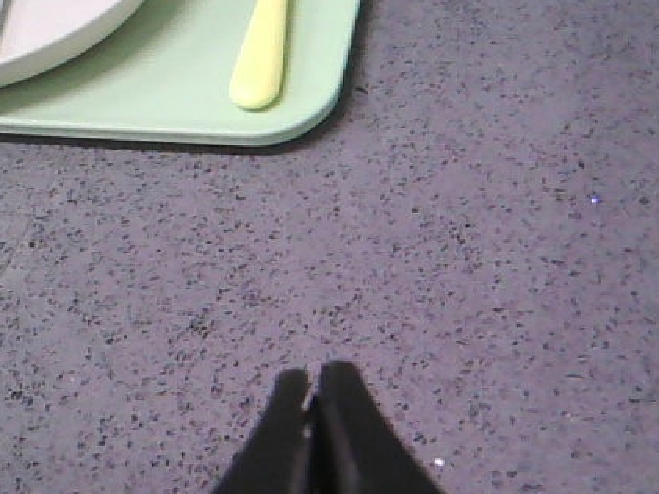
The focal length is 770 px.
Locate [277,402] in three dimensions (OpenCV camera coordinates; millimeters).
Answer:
(-7, 20, 101)

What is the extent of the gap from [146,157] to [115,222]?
37 mm

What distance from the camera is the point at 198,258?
0.949 feet

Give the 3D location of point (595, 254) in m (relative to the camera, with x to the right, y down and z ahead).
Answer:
(0.093, 0.002, 0.274)

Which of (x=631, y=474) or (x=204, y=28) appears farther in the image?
(x=204, y=28)

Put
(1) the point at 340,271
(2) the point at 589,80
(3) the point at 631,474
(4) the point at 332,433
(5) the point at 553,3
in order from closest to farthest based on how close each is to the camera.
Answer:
(4) the point at 332,433
(3) the point at 631,474
(1) the point at 340,271
(2) the point at 589,80
(5) the point at 553,3

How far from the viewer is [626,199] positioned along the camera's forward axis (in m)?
0.288

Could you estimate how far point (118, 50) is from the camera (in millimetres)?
370

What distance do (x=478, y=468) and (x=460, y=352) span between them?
0.038 metres

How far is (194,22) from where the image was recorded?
1.245ft

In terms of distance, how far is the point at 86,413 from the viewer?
25.5 centimetres

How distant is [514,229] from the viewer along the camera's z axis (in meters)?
0.284

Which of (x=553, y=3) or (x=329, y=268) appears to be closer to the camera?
(x=329, y=268)

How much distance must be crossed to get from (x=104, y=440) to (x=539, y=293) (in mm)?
152

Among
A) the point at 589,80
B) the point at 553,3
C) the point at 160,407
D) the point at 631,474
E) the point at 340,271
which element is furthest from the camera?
the point at 553,3

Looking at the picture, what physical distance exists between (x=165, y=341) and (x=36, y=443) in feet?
0.168

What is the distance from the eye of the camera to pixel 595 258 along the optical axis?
27.3 centimetres

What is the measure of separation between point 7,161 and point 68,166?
0.095 feet

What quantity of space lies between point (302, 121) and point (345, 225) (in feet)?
0.165

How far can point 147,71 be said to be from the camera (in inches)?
14.13

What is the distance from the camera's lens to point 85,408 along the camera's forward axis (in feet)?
0.838

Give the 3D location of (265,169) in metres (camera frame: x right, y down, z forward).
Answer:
(-0.026, -0.032, 0.314)

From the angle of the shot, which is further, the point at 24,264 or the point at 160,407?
the point at 24,264
